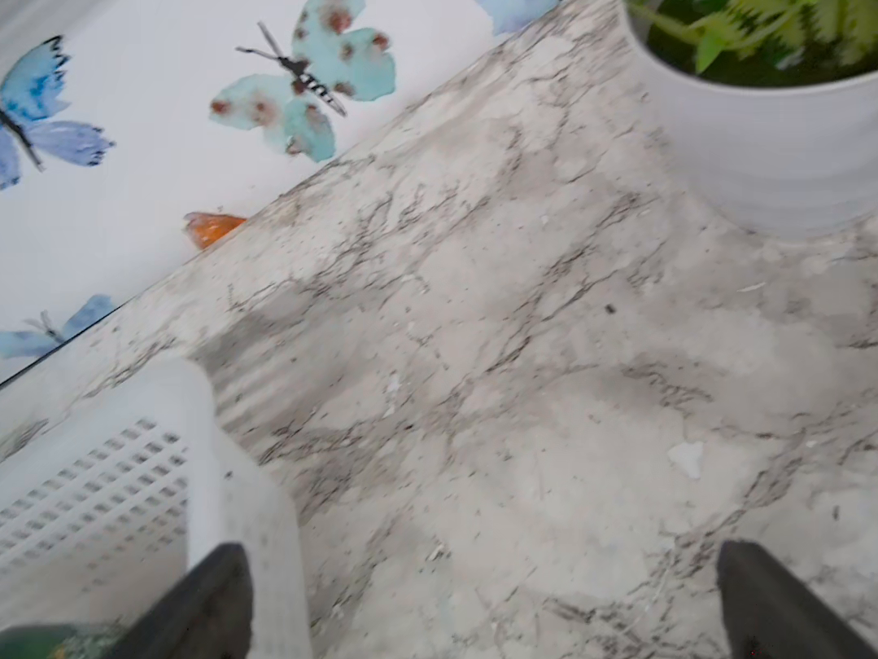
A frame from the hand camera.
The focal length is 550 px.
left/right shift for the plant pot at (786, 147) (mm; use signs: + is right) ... 107
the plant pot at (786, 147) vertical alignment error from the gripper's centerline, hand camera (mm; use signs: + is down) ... -39
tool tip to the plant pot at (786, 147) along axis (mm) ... 125
